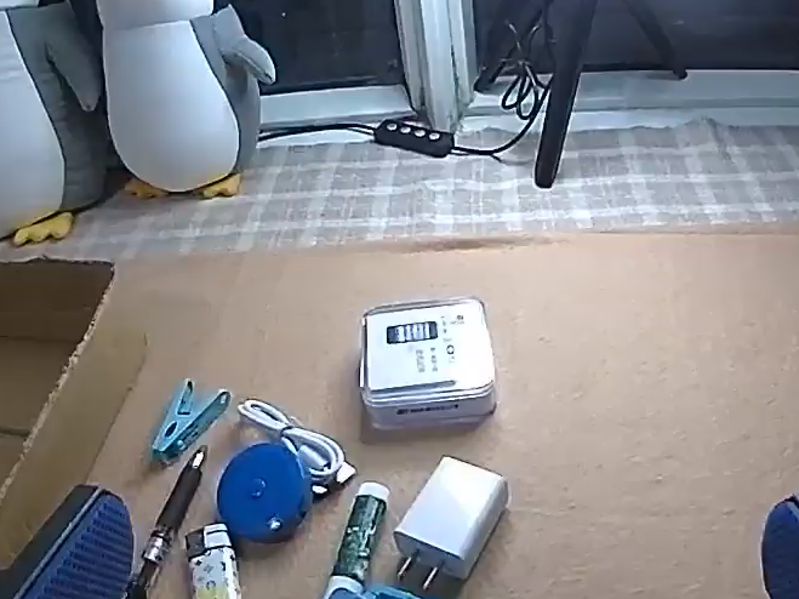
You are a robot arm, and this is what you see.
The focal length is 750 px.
Which way would a fan aimed from the smooth white charger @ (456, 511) at the round blue tape measure push the air, left or right as seen by the camera? Format: JSON
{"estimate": "left"}
If the robot pushed the smooth white charger sideways toward the round blue tape measure, would it push to the right or left, as seen by the camera? Format: JSON
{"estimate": "left"}
If the patterned lighter were pushed sideways toward the image's nearest edge, would it go right or left? Format: JSON
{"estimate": "left"}
Would the horizontal pixel coordinate of the centre be larger than that of the patterned lighter? Format: JSON
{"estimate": "yes"}
